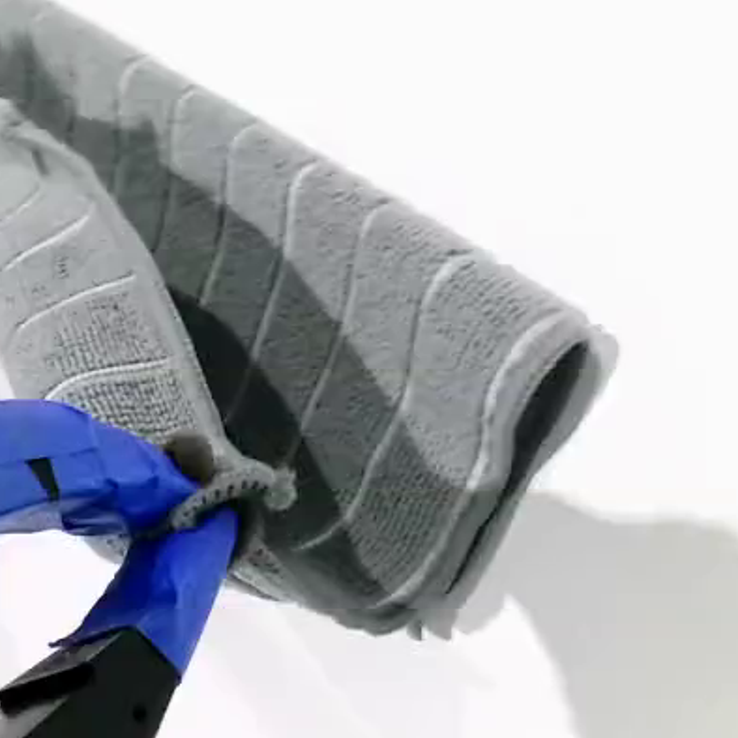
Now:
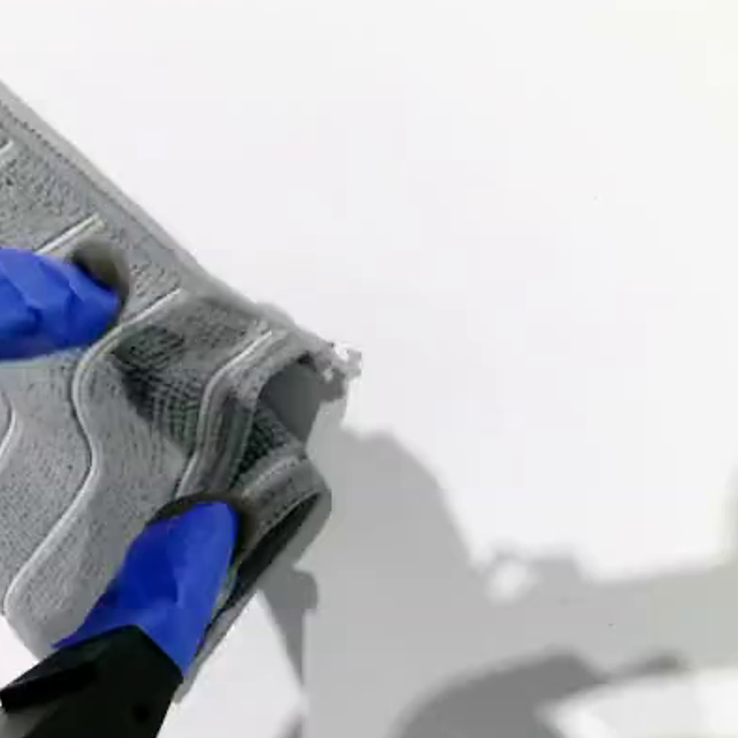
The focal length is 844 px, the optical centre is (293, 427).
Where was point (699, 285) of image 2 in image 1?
out of view
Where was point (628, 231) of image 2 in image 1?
out of view
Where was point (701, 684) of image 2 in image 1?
out of view
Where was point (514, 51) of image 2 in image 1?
out of view
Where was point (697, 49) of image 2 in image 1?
out of view
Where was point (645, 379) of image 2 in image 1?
out of view
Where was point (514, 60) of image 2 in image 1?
out of view
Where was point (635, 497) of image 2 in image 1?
out of view
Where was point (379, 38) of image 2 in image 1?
out of view
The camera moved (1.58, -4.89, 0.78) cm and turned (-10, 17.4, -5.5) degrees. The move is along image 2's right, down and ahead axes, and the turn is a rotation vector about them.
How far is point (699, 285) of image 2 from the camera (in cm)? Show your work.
In image 1: out of view, so can't triangulate
Depth ≈ 13.6 cm
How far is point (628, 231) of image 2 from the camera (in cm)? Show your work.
In image 1: out of view, so can't triangulate
Depth ≈ 14.0 cm
